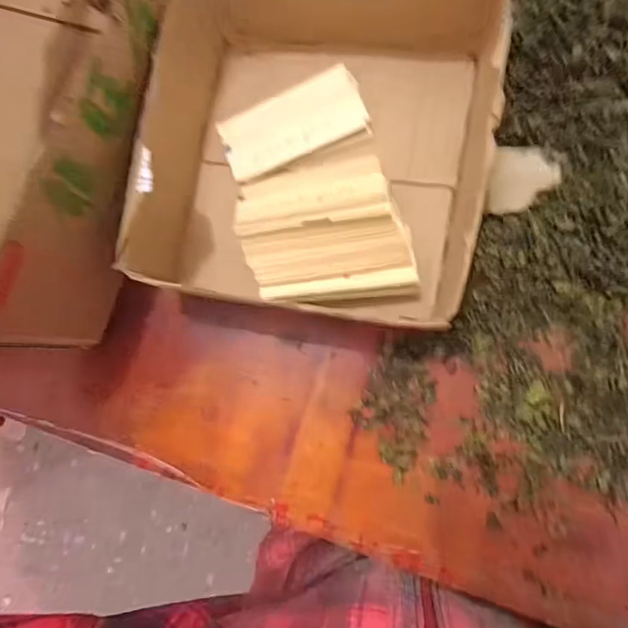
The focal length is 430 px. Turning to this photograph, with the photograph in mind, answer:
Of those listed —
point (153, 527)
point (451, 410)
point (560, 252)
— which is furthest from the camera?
point (153, 527)

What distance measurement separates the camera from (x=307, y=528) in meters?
0.333

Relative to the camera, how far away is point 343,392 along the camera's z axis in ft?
1.107

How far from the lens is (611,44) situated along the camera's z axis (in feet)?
0.865

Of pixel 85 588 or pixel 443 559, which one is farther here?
pixel 85 588

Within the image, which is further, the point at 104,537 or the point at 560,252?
the point at 104,537

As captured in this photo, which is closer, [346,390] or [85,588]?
[346,390]

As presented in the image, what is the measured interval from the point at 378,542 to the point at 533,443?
136 millimetres

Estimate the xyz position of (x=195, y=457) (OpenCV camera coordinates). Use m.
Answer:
(-0.095, 0.115, 0.346)

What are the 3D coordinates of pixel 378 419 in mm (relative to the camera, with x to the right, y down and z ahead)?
(50, 81, 331)

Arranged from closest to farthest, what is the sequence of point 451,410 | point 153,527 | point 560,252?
point 560,252 → point 451,410 → point 153,527

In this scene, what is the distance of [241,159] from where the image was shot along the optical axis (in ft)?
1.126

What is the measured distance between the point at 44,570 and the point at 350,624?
131.6cm

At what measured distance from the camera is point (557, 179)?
28.3 centimetres

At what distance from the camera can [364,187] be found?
309 millimetres

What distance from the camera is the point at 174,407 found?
1.151 feet

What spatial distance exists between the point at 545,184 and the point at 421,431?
19.4 centimetres

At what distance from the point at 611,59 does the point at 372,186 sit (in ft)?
0.518

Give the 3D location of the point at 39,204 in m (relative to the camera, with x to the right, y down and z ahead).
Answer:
(-0.159, -0.063, 0.249)

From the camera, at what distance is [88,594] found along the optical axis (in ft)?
3.807

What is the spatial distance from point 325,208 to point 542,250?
0.152 meters

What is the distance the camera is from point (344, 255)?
30.8 centimetres

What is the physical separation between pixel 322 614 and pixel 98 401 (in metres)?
0.239
